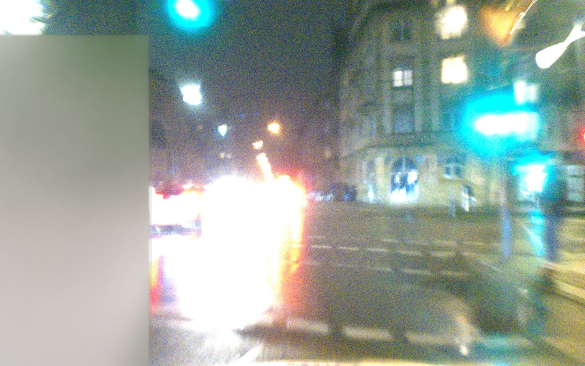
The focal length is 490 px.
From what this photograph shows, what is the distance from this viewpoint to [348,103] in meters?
59.0

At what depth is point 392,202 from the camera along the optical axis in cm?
3874

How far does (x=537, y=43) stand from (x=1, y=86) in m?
79.7

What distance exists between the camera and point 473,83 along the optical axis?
124 feet

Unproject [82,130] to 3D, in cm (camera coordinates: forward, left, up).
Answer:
(6705, 2924, 646)

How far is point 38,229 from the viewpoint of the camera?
6.62m

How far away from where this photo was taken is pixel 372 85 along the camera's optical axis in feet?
147

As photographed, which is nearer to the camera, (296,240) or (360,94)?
(296,240)

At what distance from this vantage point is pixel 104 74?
217 feet

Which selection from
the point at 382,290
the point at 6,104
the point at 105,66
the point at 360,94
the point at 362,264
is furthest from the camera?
the point at 6,104

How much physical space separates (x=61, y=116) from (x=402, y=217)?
5110 cm

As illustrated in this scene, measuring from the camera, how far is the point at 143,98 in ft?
250

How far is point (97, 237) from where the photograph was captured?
8391mm

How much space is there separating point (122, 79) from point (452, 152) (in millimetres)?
49279

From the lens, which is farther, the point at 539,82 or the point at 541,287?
the point at 539,82

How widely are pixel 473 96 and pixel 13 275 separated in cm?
3702

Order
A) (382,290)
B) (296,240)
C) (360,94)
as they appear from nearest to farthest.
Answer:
(382,290) < (296,240) < (360,94)

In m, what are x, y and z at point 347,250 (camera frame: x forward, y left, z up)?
(10.39, -1.06, -1.42)

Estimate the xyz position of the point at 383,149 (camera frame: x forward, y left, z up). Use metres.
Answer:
(40.89, -7.16, 2.44)

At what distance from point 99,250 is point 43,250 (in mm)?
1860

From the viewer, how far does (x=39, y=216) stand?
261 inches

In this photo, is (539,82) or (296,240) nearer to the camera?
(296,240)

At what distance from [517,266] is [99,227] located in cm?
724
